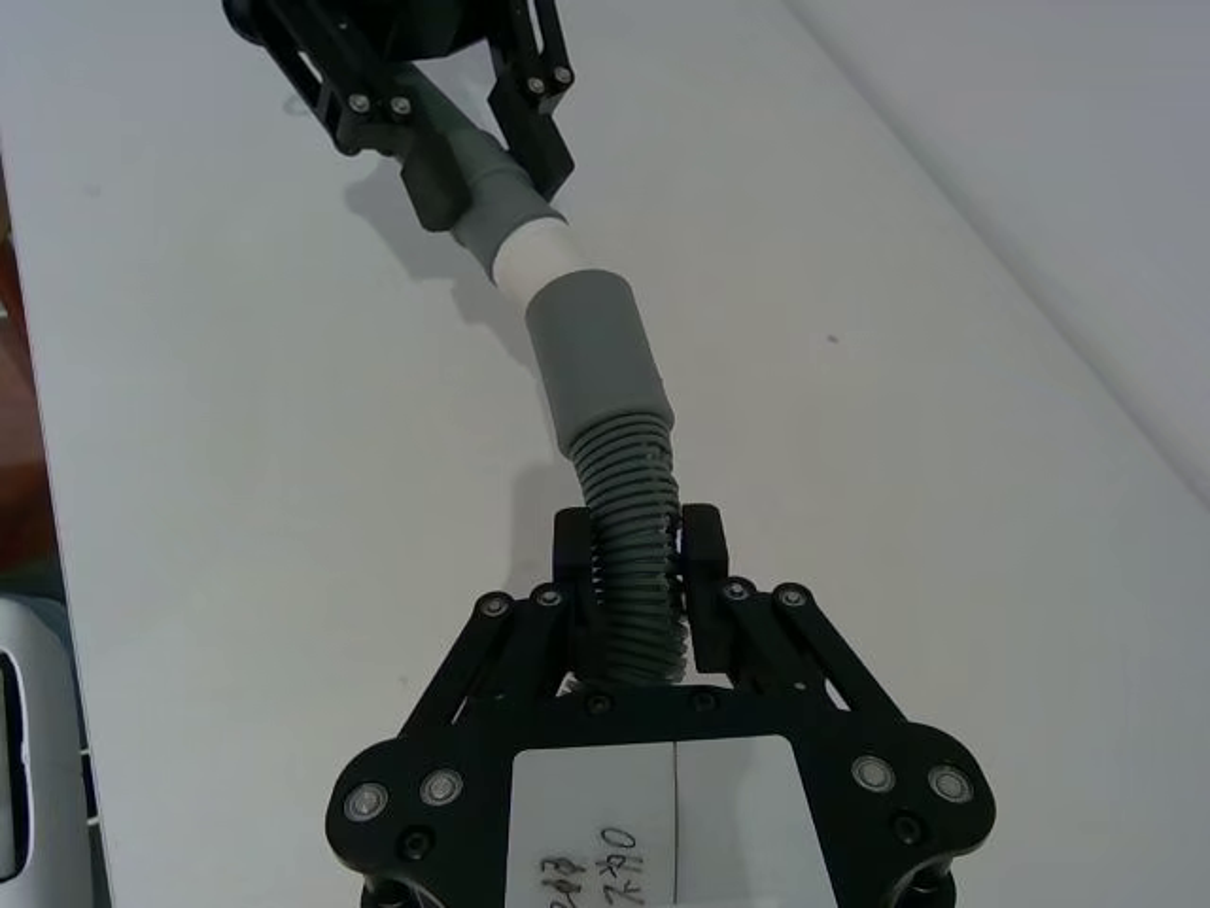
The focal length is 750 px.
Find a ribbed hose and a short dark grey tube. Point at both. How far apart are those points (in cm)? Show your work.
Ribbed hose: pixel (624, 454), depth ≈ 17.0 cm
Short dark grey tube: pixel (587, 326), depth ≈ 17.7 cm
Difference across the image ≈ 3.2 cm
Depth difference = 17.7 − 17.0 = 0.7 cm
Straight-line distance = √(difference across the image² + depth difference²) = √(3.2² + 0.7²) = 3.3 cm
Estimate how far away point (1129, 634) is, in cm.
31.2
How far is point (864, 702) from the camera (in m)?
0.13
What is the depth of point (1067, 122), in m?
0.40
